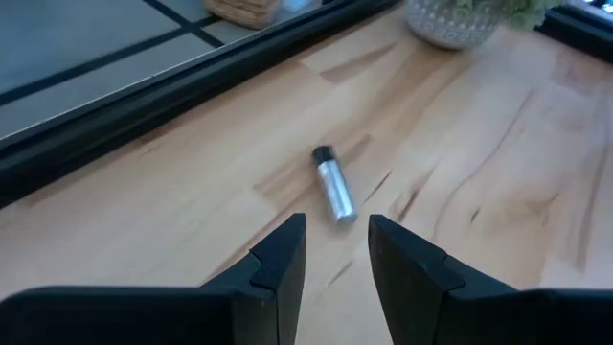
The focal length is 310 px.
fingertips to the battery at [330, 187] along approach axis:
2.5 inches
